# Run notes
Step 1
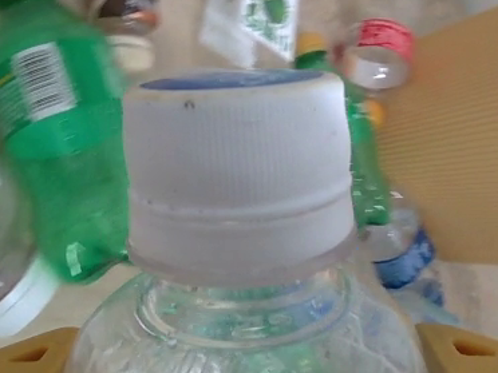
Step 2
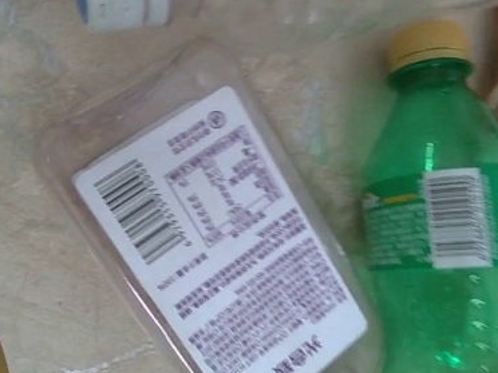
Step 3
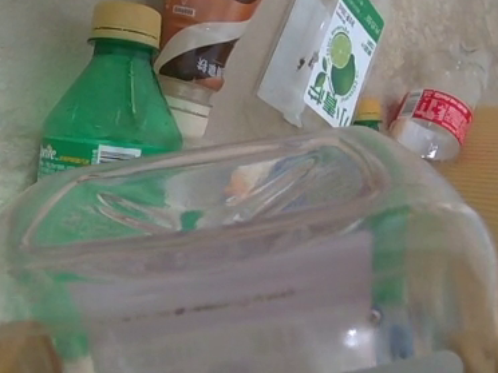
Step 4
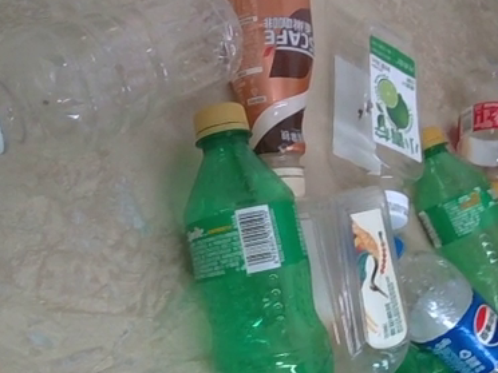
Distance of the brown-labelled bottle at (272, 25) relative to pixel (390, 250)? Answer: 6 in
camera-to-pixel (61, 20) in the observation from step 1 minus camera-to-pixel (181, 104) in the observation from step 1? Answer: 7 in
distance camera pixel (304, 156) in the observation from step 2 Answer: 8 in
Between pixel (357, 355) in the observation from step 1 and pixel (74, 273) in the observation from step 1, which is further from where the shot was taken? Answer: Pixel (74, 273) in the observation from step 1
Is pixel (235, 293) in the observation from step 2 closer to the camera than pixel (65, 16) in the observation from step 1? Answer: Yes
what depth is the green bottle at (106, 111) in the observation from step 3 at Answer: 8 in
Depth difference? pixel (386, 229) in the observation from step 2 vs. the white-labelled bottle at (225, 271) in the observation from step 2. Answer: 1 in
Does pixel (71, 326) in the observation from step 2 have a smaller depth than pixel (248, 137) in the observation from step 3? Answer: Yes
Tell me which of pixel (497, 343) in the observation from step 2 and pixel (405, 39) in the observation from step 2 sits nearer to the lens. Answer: Pixel (497, 343) in the observation from step 2
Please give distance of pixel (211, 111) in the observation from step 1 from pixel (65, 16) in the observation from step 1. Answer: 8 in
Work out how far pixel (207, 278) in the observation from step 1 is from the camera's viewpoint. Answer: 3 in
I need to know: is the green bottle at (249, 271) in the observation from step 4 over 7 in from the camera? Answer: Yes
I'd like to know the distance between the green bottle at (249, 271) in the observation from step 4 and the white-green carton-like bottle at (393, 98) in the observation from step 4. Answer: 8 in
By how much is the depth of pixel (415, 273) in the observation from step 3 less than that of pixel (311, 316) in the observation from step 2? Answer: 4 in
